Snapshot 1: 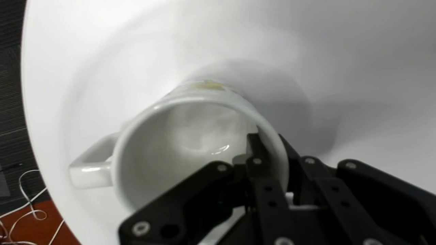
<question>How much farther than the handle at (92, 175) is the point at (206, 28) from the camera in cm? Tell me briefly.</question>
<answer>About 4.8 cm.</answer>
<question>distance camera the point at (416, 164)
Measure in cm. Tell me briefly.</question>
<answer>Roughly 24.9 cm.</answer>
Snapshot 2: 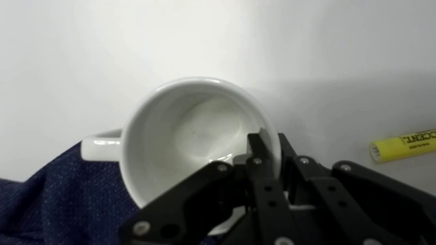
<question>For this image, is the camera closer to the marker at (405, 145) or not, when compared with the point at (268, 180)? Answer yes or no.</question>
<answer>no</answer>
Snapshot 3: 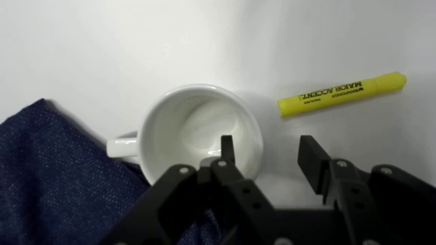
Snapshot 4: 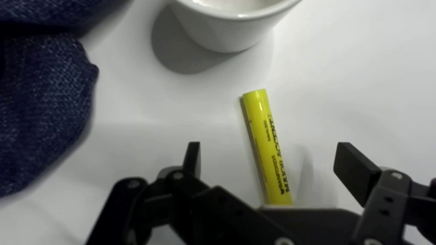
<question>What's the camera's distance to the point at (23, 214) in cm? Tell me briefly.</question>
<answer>Depth: 19.2 cm.</answer>
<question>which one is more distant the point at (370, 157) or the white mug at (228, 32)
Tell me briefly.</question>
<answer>The point at (370, 157) lies farther out.</answer>
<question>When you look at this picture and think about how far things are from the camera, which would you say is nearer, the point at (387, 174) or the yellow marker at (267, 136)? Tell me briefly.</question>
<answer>The point at (387, 174) is closer to the camera.</answer>
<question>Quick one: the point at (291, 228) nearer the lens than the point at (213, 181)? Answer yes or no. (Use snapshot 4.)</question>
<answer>yes</answer>
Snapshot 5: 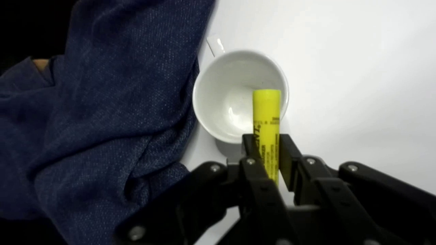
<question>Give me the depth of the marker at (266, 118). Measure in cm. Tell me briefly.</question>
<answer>It's about 16.4 cm away.</answer>
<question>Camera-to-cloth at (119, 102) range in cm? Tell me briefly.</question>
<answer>Looks like 32.5 cm.</answer>
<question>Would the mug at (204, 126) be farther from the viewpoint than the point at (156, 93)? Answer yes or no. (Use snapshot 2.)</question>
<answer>yes</answer>
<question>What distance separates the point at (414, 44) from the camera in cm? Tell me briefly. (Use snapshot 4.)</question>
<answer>20.6 cm from the camera.</answer>
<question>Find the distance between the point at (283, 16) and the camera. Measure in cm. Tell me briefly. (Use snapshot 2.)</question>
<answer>I'd estimate 21.2 cm.</answer>
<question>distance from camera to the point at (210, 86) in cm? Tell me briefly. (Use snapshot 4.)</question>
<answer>It's 19.8 cm away.</answer>
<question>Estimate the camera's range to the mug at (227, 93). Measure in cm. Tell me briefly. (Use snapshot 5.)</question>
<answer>Estimated at 32.4 cm.</answer>
